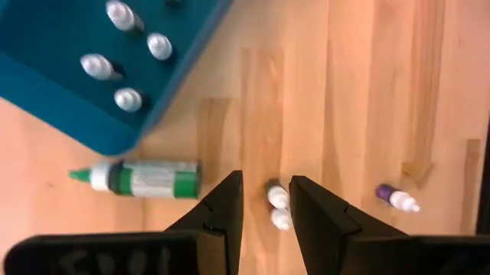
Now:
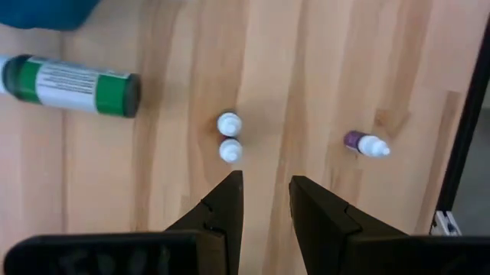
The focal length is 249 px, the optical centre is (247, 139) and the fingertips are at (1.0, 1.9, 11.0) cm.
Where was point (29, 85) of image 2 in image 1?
[126, 185]
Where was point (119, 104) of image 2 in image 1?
[191, 190]
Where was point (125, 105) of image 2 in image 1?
[195, 190]
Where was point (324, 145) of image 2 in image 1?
[358, 198]
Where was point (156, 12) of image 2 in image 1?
[210, 108]
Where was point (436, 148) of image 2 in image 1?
[466, 192]
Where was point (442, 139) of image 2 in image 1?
[469, 183]
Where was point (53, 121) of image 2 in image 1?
[136, 206]
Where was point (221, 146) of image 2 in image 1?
[273, 215]
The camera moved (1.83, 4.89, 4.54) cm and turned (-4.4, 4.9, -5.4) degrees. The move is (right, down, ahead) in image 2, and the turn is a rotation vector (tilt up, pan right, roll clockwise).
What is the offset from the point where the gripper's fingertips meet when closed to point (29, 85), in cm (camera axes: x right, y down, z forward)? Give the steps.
In image 1: (126, 185)
Lens distortion: small
Without the rotation = (126, 185) rotated by (4.4, -4.9, 5.4) degrees = (97, 154)
Shift in y = 154 - 85 = 69 px
Pixels from centre = 154 - 139 = 15 px
Depth = (focal length * move down - pixels from centre * move ahead) / shift = (249 * 4.89 - 15 * 4.54) / 69 = (1217.61 - 68.1) / 69 = 1149.51 / 69 = 16.7 cm
Right of the camera: about -14.8 cm
Down from the camera: about -3.7 cm
Offset = (right, down, depth) - fingertips = (-14.8, -3.7, 16.7) - (1.0, 1.9, 11.0) = (-15.8, -5.6, 5.7) cm
Would the fingertips close on that exact spot? no
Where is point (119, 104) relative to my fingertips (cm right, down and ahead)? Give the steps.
In image 1: (191, 190)
Lens distortion: small
Without the rotation = (191, 190) rotated by (4.4, -4.9, 5.4) degrees = (165, 165)
Shift in y = 165 - 104 = 61 px
Pixels from centre = 165 - 139 = 26 px
Depth = (focal length * move down - pixels from centre * move ahead) / shift = (249 * 4.89 - 26 * 4.54) / 61 = (1217.61 - 118.04) / 61 = 1099.57 / 61 = 18.0 cm
Right of the camera = (x - centre x) * depth / focal length = (119 - 247) * 18.0 / 249 = -9.3 cm
Down from the camera = (y - centre y) * depth / focal length = (104 - 139) * 18.0 / 249 = -2.5 cm
Offset = (right, down, depth) - fingertips = (-9.3, -2.5, 18.0) - (1.0, 1.9, 11.0) = (-10.3, -4.4, 7.0) cm
Would the fingertips close on that exact spot? no
